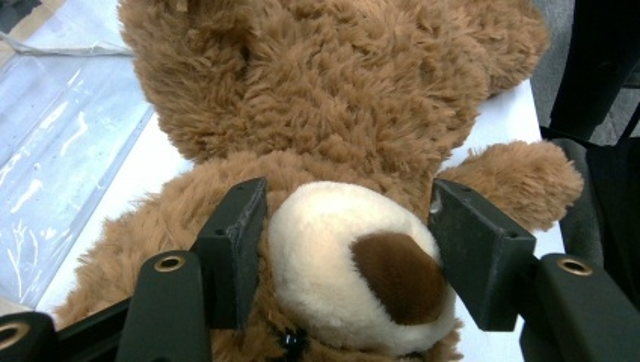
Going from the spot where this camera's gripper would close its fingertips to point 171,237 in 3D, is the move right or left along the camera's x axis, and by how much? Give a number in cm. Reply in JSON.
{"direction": "left", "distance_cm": 5.0}

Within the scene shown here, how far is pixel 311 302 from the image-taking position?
0.077 meters

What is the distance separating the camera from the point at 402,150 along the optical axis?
0.134m

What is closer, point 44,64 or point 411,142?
point 411,142

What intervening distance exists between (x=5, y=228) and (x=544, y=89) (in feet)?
4.423

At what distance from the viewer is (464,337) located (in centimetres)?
16.6

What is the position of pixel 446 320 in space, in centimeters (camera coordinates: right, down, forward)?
(3.2, 3.6, 8.4)

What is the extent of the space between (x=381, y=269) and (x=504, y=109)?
21.3 cm

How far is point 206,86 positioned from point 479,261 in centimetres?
11.9

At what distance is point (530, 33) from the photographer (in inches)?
7.70

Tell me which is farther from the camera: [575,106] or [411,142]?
[575,106]

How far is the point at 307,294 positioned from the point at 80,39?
406 mm

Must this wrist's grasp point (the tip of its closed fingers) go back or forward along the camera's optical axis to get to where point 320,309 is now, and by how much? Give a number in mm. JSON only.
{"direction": "back", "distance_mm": 38}

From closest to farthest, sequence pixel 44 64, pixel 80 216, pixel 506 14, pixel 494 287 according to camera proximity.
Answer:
pixel 494 287
pixel 506 14
pixel 80 216
pixel 44 64

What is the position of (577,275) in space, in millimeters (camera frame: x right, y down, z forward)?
(49, 18, 62)

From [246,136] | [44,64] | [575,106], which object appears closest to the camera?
[246,136]

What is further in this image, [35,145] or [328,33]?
[35,145]

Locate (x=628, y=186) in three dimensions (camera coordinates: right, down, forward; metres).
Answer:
(0.255, 0.004, 0.269)

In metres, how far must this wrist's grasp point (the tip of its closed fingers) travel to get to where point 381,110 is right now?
0.044

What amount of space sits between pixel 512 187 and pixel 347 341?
11.1 cm

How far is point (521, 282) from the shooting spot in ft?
0.226

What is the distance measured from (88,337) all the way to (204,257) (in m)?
0.023

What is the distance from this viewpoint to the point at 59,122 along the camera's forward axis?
28.2cm

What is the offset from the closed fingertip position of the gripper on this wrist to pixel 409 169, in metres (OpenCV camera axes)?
(0.028, -0.012, 0.023)

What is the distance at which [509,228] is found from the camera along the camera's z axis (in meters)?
0.070

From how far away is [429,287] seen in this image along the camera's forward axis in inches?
3.19

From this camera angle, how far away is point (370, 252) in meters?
0.080
